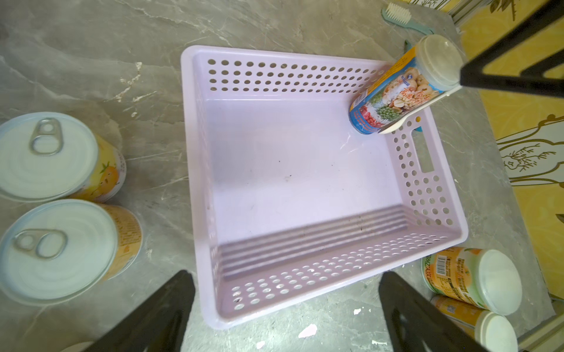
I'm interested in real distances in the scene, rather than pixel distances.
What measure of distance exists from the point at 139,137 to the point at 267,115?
17.2cm

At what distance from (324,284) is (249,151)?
18.3 cm

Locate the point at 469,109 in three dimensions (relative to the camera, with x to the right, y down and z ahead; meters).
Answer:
(0.455, -0.139, 0.479)

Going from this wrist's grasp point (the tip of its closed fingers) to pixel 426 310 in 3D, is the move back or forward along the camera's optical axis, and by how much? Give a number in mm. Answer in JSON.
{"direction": "back", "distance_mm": 27}

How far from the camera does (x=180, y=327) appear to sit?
0.088 m

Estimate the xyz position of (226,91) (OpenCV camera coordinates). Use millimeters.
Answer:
(-79, -104, 275)

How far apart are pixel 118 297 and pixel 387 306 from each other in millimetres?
261

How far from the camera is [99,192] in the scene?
20.1 centimetres

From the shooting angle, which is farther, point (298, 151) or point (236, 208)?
point (298, 151)

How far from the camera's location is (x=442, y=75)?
0.229 metres

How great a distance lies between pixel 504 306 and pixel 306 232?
0.271 metres

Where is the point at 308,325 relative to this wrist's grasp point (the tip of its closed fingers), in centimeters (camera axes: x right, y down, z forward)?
(3.3, 13.9, 16.3)

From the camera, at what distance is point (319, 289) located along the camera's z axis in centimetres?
18.8

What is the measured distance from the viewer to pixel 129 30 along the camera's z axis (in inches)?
10.76

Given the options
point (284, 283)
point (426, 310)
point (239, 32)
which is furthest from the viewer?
point (239, 32)

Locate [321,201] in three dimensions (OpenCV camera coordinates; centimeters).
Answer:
(5.9, 4.4, 30.1)

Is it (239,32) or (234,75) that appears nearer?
(234,75)

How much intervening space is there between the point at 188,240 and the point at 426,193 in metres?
0.350

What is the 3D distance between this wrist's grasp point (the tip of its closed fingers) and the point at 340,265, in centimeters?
16.9

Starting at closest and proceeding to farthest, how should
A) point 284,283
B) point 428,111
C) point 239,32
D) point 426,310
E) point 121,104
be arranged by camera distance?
point 426,310, point 284,283, point 121,104, point 428,111, point 239,32

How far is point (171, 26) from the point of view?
294 mm

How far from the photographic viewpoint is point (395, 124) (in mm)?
318

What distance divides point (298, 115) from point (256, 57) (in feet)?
0.375

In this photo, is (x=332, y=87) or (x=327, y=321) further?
(x=332, y=87)

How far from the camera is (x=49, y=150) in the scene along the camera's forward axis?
6.72 inches

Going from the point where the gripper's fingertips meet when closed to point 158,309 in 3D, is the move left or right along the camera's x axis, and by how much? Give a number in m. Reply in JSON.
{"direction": "left", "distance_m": 0.047}

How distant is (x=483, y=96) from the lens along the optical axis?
0.554 meters
